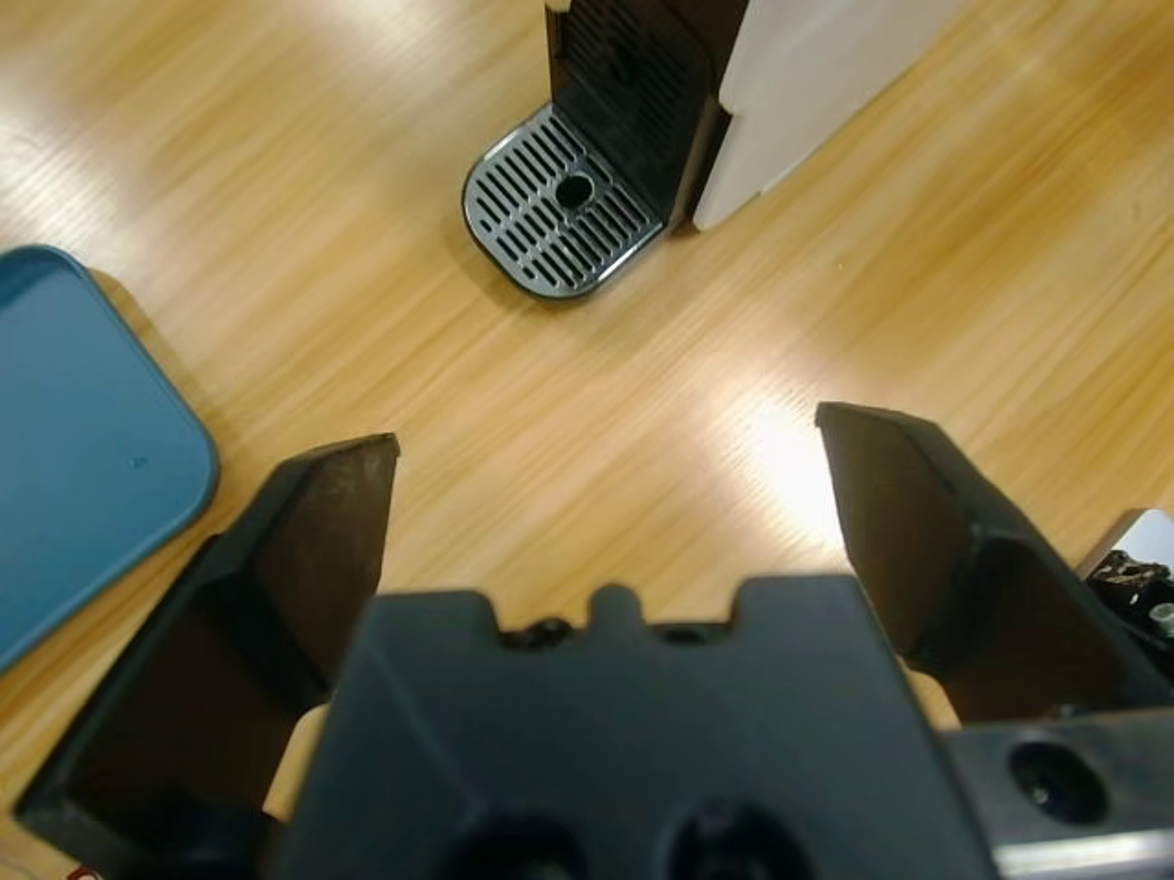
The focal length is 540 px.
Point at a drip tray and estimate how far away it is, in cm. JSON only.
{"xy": [553, 211], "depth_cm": 26.9}
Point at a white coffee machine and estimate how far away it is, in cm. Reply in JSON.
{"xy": [686, 105], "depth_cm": 19.7}
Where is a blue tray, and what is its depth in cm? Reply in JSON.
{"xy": [107, 459], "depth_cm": 27.0}
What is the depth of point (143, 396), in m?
0.272
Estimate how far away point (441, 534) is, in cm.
28.0
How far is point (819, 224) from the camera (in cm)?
29.9
